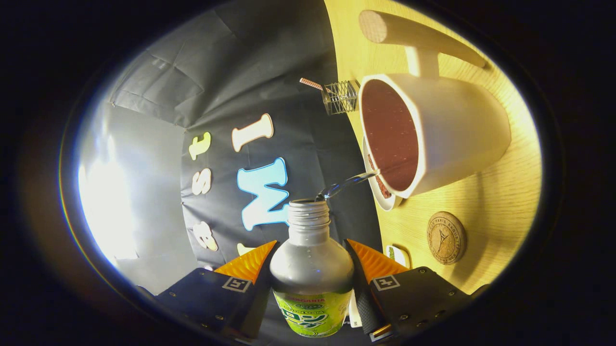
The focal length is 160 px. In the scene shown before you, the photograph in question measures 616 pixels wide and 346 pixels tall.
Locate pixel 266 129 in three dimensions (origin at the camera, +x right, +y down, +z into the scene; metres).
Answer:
(-0.245, -0.301, 0.778)

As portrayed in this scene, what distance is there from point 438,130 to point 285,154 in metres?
0.71

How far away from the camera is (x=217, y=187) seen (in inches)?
31.83

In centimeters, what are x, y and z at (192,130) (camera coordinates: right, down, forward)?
(-104.9, -49.0, 101.7)

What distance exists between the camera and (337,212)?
0.63m

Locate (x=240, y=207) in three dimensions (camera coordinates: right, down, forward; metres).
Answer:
(-0.370, 0.166, 0.741)

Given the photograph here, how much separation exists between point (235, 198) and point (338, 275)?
800 millimetres

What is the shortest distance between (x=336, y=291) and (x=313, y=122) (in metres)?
0.75

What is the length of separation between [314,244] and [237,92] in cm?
110.2

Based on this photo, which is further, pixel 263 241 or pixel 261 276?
pixel 263 241

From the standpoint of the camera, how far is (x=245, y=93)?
2.661ft

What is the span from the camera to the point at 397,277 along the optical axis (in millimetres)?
61

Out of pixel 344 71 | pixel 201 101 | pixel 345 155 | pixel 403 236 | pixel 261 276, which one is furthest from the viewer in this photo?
pixel 201 101

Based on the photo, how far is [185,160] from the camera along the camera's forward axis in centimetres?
97.7

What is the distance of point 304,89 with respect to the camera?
2.532 ft

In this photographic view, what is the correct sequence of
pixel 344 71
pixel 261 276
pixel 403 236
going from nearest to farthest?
1. pixel 261 276
2. pixel 403 236
3. pixel 344 71

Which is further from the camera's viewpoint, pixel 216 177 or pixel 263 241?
pixel 216 177

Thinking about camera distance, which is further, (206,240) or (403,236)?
(206,240)

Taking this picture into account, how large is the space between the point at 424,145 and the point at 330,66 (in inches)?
36.90

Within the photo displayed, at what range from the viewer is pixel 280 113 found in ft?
2.55

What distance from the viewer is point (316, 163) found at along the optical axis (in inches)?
26.62

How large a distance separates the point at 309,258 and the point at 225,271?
57 millimetres

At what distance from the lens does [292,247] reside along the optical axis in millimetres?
97
